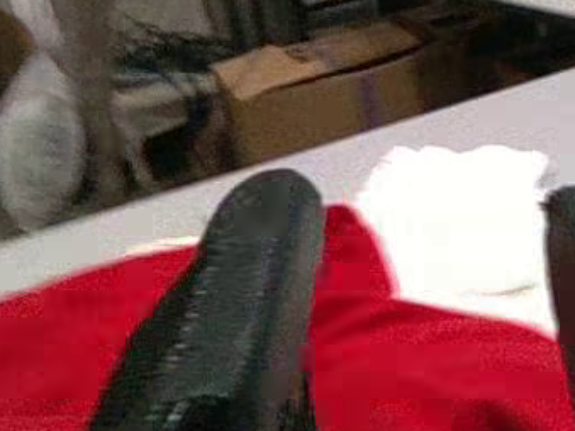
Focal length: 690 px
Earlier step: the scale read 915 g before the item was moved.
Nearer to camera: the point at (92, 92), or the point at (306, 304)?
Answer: The point at (306, 304)
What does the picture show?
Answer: Dark gripper fingers are over red and white fabric on a pale surface, with a cardboard box and clutter in the background.
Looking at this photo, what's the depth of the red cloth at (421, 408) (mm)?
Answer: 192 mm
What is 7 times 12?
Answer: 7 times 12 is 84.
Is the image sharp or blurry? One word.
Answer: Blurry
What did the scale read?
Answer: 915 g
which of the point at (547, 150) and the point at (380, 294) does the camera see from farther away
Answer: The point at (547, 150)
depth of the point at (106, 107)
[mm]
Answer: 1246 mm
